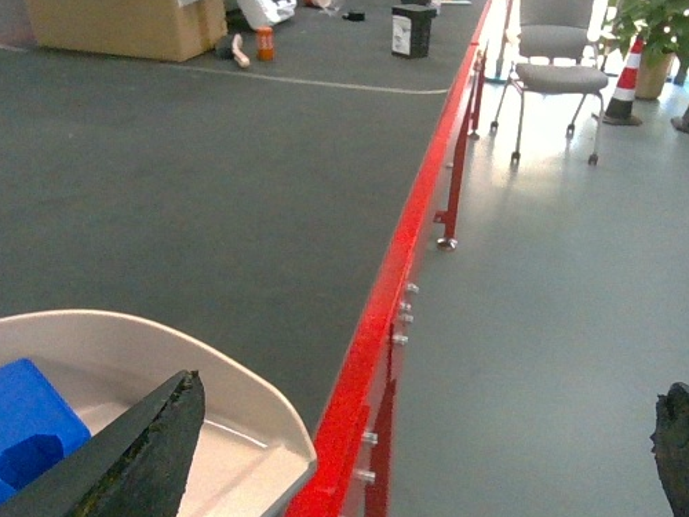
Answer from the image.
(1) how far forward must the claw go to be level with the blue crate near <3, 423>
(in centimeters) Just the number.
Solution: 10.0
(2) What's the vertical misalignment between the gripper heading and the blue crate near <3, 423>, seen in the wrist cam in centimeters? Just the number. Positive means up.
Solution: -11.5
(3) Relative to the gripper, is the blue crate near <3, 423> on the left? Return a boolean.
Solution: true
